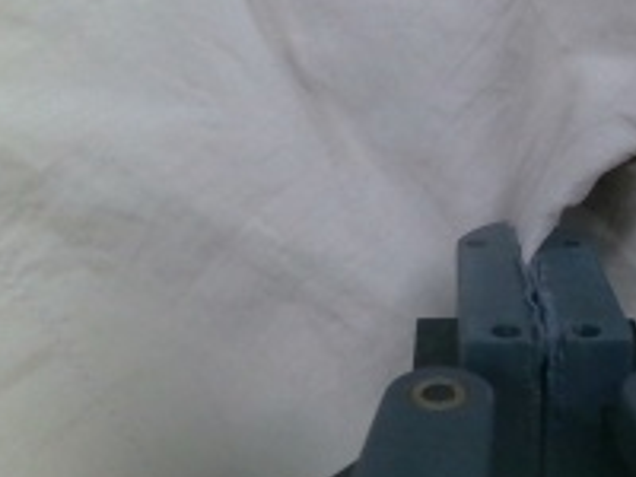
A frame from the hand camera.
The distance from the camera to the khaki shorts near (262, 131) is 14 centimetres.
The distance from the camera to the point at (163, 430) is 14 centimetres.
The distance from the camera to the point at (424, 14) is 15 centimetres.
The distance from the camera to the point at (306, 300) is 14 centimetres.
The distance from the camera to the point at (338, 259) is 13 centimetres.
